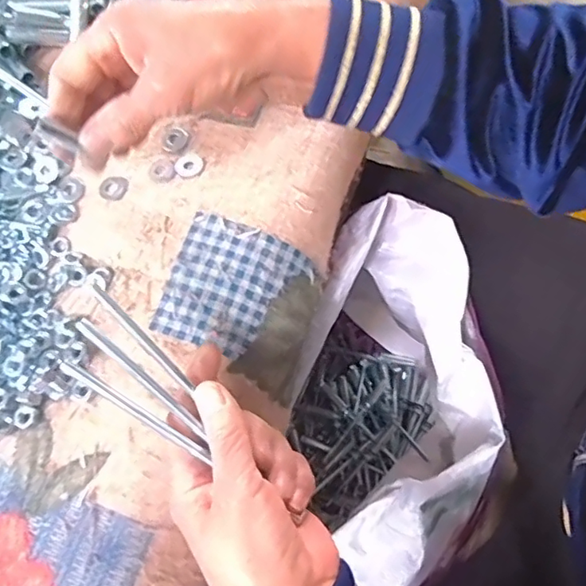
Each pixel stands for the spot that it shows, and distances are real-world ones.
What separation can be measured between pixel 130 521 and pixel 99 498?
0.073ft

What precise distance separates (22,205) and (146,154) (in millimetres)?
89

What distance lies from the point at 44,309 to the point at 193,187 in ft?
0.41

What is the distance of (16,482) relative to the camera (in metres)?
0.31

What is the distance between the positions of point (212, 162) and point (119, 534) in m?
0.24

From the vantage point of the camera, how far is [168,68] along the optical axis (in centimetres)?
28.3

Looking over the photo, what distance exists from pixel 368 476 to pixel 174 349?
1.462 ft

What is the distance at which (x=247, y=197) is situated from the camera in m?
0.37

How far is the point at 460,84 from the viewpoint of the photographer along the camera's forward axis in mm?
288

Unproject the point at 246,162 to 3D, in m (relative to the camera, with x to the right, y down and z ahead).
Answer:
(-0.032, -0.089, 0.379)

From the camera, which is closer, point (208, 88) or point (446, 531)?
point (208, 88)

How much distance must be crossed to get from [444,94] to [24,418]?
11.81 inches

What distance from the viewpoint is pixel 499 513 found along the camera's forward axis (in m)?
0.46

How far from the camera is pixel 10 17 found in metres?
0.41

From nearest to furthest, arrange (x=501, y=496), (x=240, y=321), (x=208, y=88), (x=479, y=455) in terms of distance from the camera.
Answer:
(x=208, y=88), (x=240, y=321), (x=479, y=455), (x=501, y=496)

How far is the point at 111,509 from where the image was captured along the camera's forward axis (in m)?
0.30

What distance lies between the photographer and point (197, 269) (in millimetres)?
349

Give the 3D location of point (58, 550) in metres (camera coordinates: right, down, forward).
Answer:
(-0.129, 0.142, 0.296)

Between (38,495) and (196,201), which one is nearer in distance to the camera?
(38,495)

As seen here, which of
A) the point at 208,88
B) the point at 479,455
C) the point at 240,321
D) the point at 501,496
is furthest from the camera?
the point at 501,496

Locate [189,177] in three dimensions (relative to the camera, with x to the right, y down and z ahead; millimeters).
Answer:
(-71, -78, 378)

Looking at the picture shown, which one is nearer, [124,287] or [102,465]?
[102,465]

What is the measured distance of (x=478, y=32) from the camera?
29.6cm
